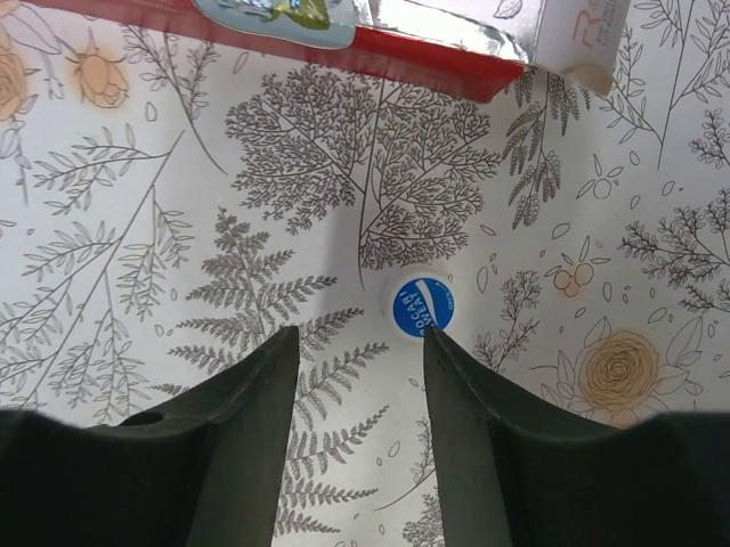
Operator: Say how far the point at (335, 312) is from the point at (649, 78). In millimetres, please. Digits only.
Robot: 159
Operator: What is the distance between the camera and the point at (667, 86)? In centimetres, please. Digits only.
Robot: 18.0
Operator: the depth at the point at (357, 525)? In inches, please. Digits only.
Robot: 8.4
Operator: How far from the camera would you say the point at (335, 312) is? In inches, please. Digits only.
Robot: 7.5
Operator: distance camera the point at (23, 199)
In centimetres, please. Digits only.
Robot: 17.2
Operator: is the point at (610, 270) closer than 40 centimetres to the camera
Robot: Yes.
